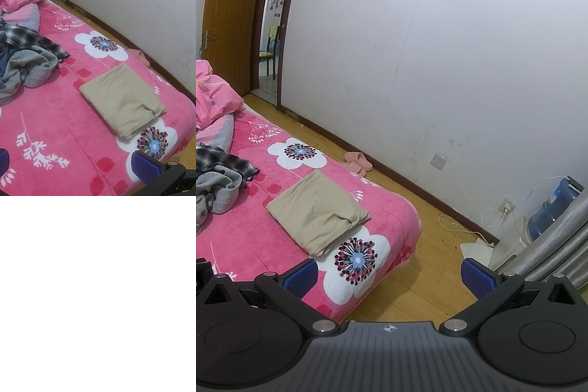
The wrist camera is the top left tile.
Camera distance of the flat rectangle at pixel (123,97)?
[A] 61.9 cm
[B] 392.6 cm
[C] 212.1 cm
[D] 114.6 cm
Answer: A
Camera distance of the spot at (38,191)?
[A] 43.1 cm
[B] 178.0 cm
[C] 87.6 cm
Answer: A
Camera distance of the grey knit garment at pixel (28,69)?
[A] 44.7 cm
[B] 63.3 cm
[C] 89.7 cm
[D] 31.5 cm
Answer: B
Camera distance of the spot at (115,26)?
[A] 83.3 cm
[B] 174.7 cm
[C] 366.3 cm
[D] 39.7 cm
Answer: B
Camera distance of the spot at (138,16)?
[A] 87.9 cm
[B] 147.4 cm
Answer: B
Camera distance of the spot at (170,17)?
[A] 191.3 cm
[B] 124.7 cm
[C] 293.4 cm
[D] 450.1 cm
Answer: B
